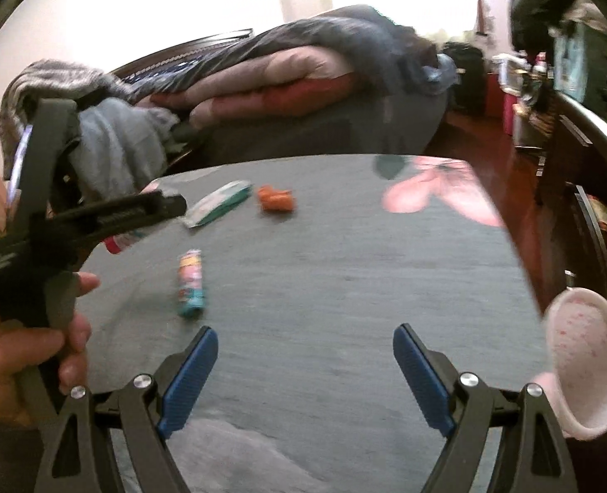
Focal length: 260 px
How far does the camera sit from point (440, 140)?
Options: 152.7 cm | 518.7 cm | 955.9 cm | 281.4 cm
152.7 cm
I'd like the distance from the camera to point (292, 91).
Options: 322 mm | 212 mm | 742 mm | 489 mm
489 mm
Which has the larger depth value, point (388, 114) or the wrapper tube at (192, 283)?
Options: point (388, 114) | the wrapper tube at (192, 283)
point (388, 114)
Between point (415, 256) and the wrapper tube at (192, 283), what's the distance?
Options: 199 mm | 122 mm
199 mm
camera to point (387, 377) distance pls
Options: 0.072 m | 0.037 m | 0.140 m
0.140 m
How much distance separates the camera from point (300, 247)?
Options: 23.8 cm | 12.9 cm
23.8 cm
